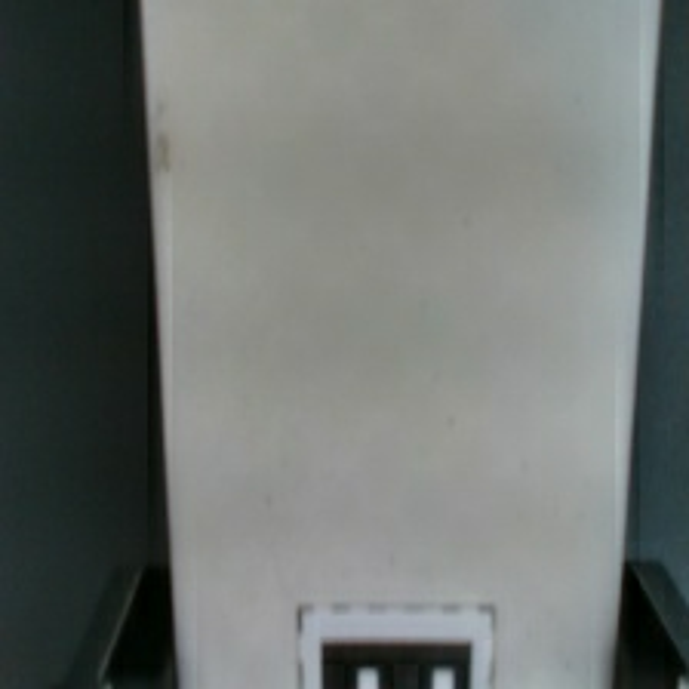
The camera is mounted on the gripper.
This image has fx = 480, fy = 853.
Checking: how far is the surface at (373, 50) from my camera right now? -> 6.1 centimeters
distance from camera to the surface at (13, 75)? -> 11.6 centimeters
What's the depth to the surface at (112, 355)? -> 12.3 centimeters
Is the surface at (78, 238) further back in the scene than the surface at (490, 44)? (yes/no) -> Yes
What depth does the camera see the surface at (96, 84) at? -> 11.7 centimeters
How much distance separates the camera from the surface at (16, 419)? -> 12.5 centimeters
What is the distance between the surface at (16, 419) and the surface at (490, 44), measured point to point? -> 12.6 centimeters
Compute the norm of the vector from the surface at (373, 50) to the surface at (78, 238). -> 9.2 centimeters
